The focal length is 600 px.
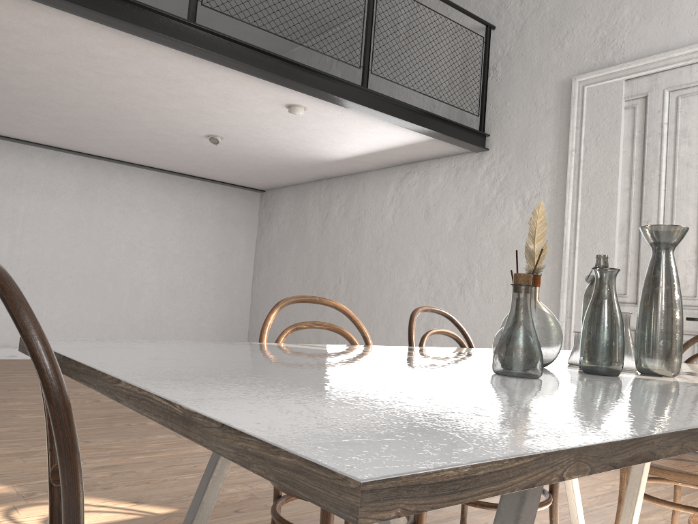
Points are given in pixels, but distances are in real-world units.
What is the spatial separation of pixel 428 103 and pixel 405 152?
723mm

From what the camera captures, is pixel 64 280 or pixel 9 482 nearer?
pixel 9 482

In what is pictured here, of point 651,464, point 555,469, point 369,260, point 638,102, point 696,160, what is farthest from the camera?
point 369,260

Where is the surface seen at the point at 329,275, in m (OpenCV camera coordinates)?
(-0.24, 0.11, 7.40)

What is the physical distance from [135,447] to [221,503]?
1.05 m

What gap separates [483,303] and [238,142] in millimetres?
2917

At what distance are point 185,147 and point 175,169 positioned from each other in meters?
1.29

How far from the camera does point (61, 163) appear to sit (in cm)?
718

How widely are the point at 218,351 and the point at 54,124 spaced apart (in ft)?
18.6

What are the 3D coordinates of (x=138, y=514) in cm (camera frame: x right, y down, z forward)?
(-84, 99, 242)

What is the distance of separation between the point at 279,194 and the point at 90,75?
13.4 feet

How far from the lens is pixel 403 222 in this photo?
6479 millimetres

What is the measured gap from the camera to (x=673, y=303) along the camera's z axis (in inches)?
59.7

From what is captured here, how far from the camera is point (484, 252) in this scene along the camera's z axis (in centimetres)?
561

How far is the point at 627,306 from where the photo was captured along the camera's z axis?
4.54 meters

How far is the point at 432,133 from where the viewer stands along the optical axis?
5.27 metres

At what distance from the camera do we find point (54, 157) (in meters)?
7.13

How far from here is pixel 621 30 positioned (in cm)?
478

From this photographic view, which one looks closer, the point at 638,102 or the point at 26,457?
the point at 26,457

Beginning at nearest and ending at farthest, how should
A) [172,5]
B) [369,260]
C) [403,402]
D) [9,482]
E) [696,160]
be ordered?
1. [403,402]
2. [9,482]
3. [696,160]
4. [369,260]
5. [172,5]

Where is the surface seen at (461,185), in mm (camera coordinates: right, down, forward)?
(1096, -794, 5906)

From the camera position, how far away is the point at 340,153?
6264 millimetres
